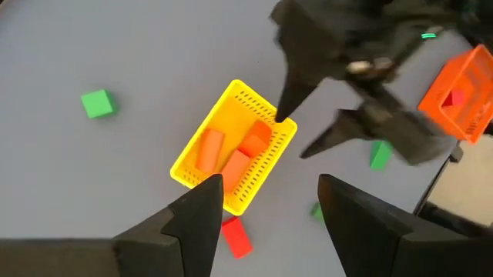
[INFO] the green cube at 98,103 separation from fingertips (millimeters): 295
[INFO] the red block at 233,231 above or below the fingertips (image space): below
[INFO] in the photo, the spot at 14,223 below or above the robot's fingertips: below
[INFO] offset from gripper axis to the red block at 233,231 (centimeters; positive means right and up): -3, -21
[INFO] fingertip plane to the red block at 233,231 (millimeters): 222
